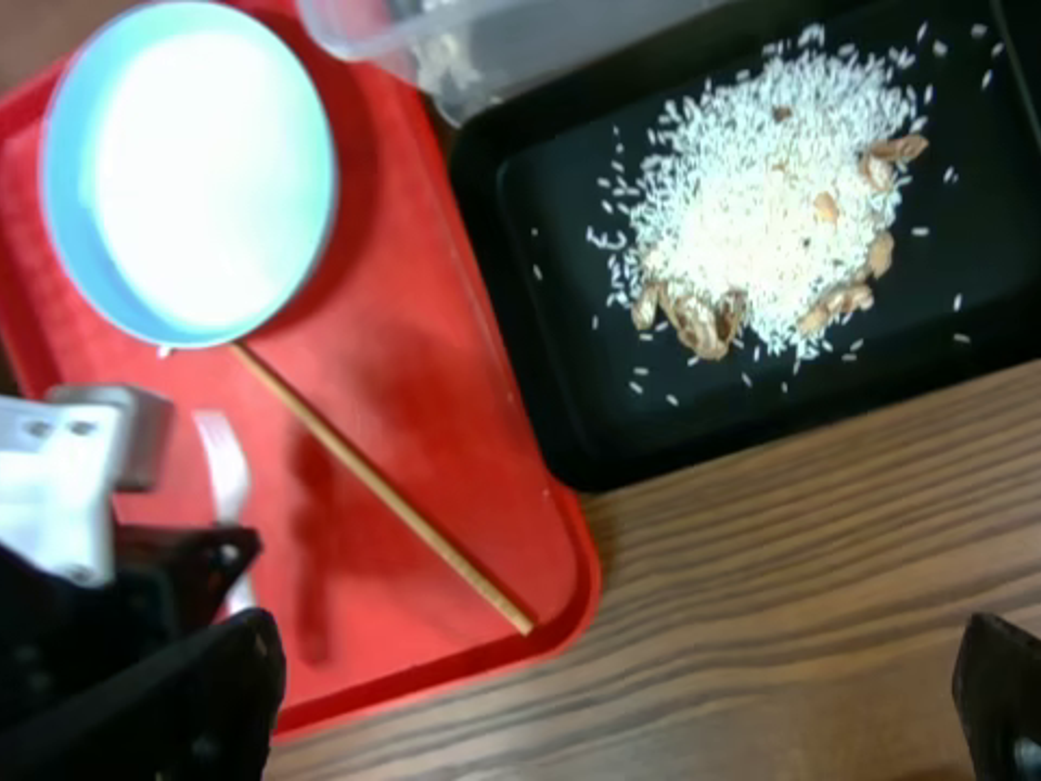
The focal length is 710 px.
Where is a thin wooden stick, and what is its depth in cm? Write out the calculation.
Pixel: (317, 426)
Endpoints: (233, 345), (530, 631)
Size in pixels = sqrt((530 - 233)^2 + (631 - 345)^2) = 412 px
Real size ≈ 23.3 cm
Distance from the camera = focal length * real size / size in pixels = 710 * 23.3 / 412 = 40.2 cm
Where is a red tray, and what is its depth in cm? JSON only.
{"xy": [387, 348], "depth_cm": 38.4}
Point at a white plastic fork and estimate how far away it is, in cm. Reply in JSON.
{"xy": [226, 458], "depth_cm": 40.4}
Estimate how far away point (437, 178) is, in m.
0.369
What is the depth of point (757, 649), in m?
0.358
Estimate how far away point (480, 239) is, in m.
0.342
